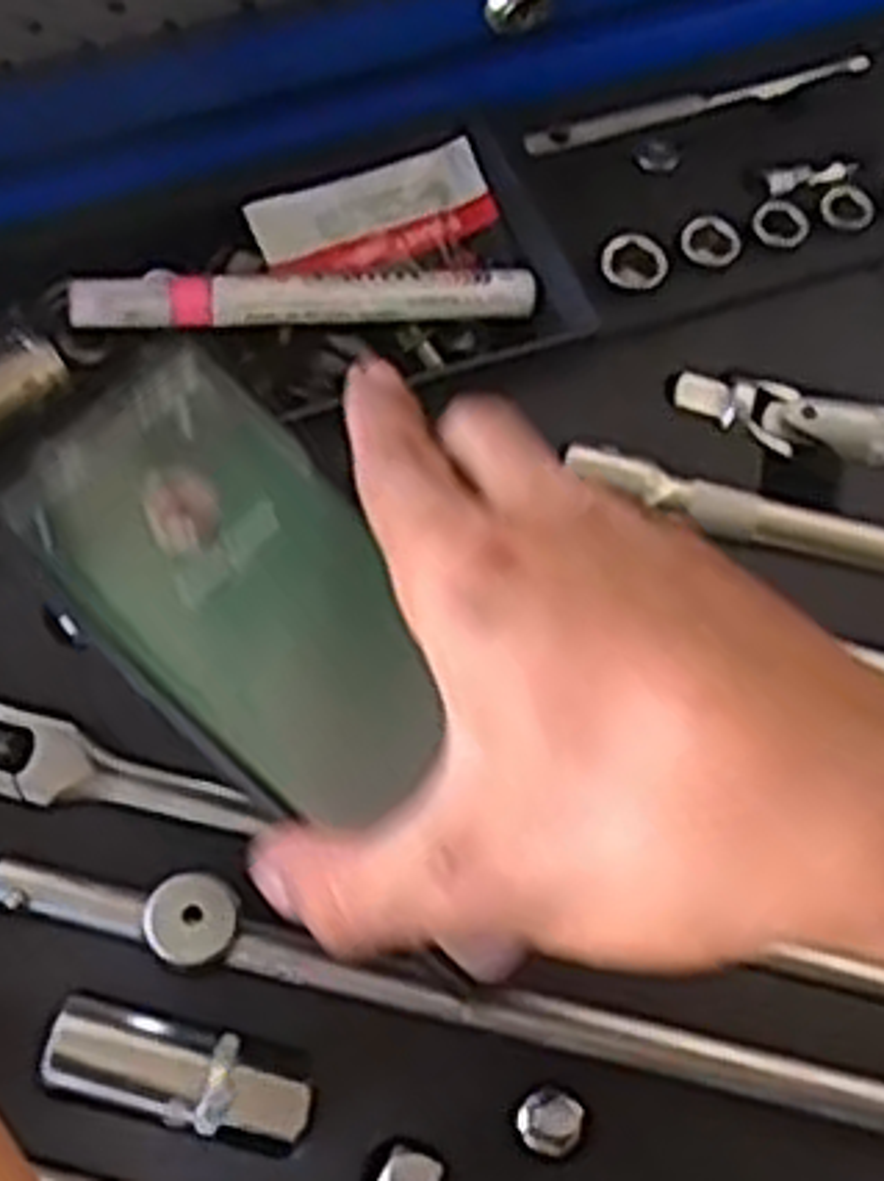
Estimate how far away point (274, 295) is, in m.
0.462
